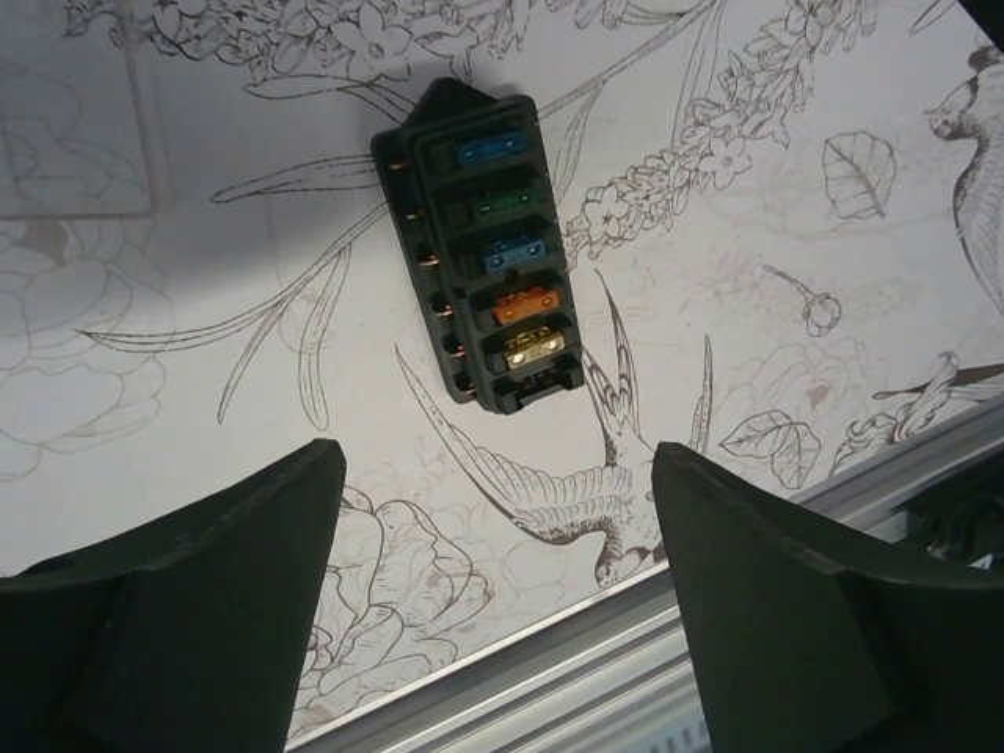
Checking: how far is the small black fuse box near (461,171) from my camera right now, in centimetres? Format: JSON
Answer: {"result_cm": 17.4}
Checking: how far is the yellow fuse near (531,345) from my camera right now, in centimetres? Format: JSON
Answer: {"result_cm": 19.5}
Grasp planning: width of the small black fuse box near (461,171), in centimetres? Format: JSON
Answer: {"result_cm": 4.8}
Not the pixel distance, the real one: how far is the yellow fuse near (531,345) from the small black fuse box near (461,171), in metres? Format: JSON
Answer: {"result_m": 0.057}
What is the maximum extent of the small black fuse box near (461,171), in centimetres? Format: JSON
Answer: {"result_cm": 10.4}
